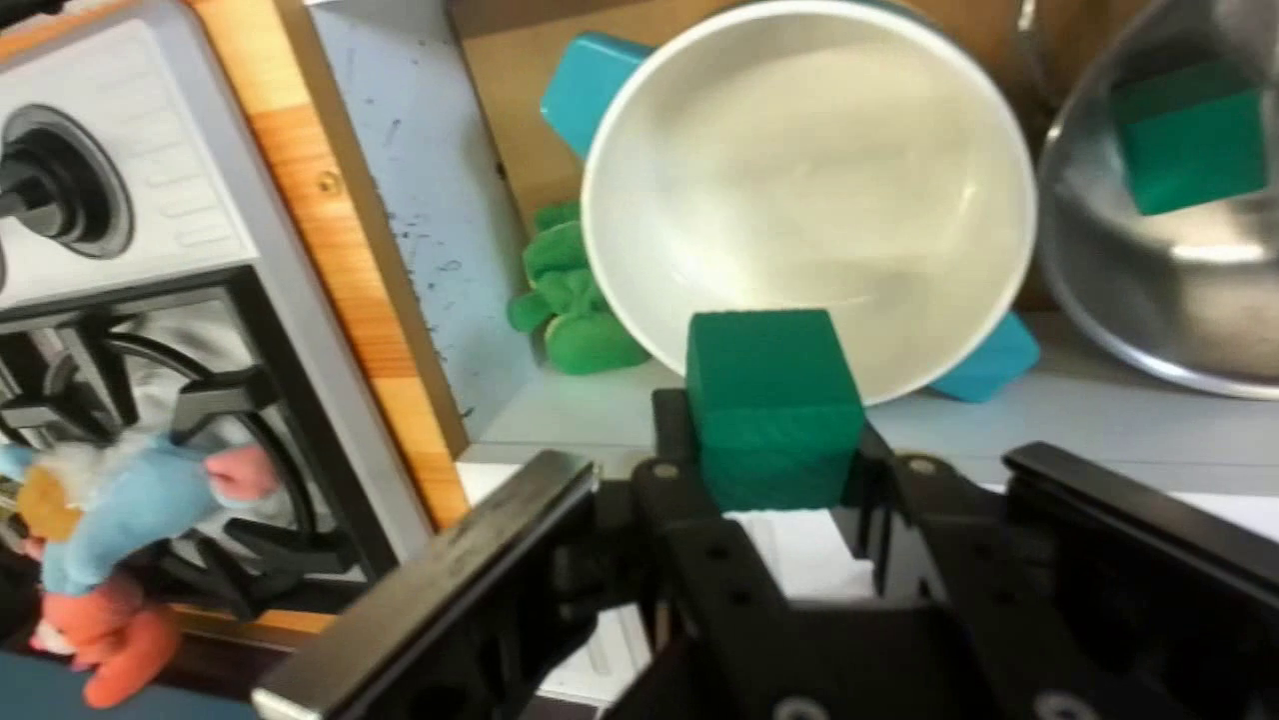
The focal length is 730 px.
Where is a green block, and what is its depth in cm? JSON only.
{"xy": [774, 389], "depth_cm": 14.5}
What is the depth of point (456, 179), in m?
0.266
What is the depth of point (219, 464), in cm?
24.4
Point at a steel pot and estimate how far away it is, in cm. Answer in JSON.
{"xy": [1089, 281], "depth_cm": 20.2}
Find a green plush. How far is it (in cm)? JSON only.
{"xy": [584, 309], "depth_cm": 29.0}
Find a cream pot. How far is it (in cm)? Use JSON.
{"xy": [809, 180], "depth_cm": 25.2}
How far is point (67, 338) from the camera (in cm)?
24.6
